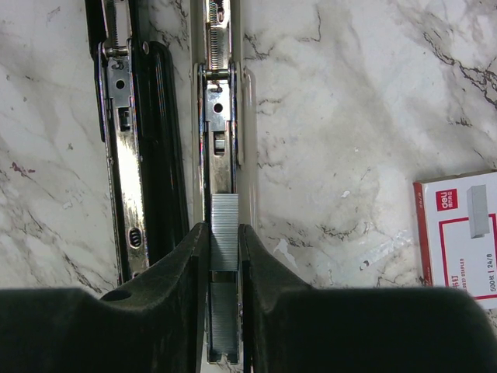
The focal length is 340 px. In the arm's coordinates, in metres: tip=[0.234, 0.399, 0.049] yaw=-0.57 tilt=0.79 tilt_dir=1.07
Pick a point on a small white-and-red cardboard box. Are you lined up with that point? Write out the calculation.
Small white-and-red cardboard box: at (463, 200)
Spot straight below the gripper: (227, 229)
Gap right in the picture ~ 0.113 m
Gap up in the picture ~ 0.011 m
Picture right, in the arm's axes = (cos(yaw), sin(yaw)) = (cos(-0.57), sin(-0.57)) = (0.842, -0.540)
Picture up, in the arm's axes = (-sin(yaw), cos(yaw)) = (0.540, 0.842)
Move = gap right * picture right + gap up * picture up = 0.113 * (0.842, -0.540) + 0.011 * (0.540, 0.842) = (0.101, -0.052) m
Target = tip + move = (0.234, 0.399) + (0.101, -0.052) = (0.335, 0.347) m
Length of the move = sqrt(0.101**2 + (-0.052)**2) = 0.114 m
Lined up (within 0.02 m)? 0.114 >= 0.02, so no
